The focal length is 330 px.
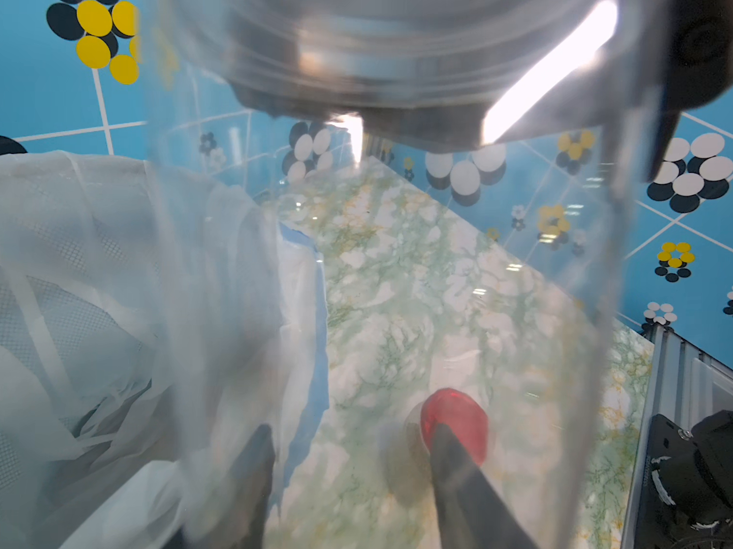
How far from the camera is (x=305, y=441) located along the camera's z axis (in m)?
0.253

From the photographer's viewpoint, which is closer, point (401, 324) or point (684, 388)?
point (401, 324)

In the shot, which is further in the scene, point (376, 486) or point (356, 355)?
point (356, 355)

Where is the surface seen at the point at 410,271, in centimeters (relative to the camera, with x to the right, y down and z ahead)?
(7.0, -0.6, 52.7)

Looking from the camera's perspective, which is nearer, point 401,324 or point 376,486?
point 376,486

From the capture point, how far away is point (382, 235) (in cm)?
53.3

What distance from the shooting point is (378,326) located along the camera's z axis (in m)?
0.491

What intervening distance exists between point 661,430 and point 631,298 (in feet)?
0.853

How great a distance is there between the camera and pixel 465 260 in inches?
20.37

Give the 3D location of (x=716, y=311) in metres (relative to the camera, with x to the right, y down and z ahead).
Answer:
(0.619, 0.061, 0.623)

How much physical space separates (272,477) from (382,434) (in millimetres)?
333

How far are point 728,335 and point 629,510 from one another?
0.411 m

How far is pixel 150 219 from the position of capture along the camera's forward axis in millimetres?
246

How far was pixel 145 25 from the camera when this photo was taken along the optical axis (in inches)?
9.94

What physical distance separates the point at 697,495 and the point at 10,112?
880 mm

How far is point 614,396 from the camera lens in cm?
55.0

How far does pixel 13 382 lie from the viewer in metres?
0.232

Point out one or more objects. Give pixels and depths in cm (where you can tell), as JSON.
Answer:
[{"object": "tall clear jar", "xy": [367, 284]}, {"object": "crumpled white bag", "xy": [15, 284], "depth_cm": 21.8}]
